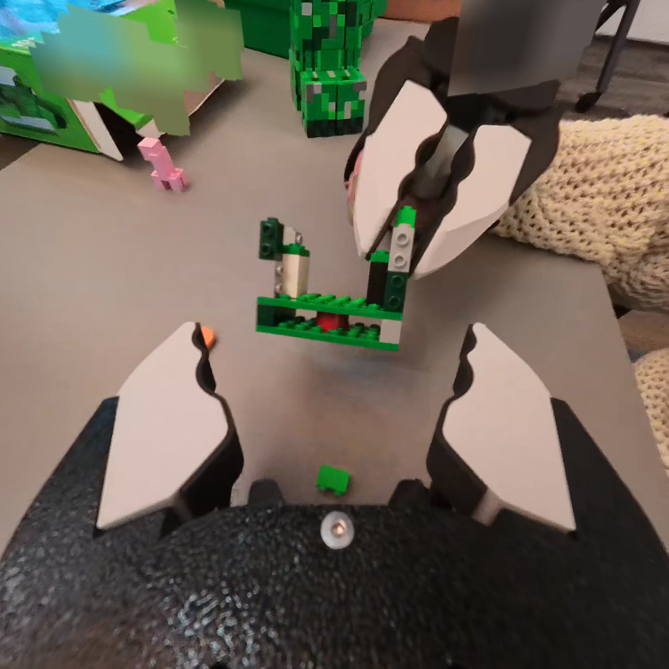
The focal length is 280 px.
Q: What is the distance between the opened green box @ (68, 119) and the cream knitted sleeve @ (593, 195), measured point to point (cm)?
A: It's about 46.6 cm.
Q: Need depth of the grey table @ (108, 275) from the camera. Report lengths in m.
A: I'd estimate 0.217 m.
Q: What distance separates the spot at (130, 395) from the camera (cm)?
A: It's roughly 8.1 cm from the lens.
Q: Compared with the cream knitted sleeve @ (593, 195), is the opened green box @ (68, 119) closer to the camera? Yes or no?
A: No
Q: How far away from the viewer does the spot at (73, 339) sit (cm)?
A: It's roughly 18.9 cm from the lens.
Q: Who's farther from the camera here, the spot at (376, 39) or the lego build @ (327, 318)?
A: The spot at (376, 39) is the farther one.
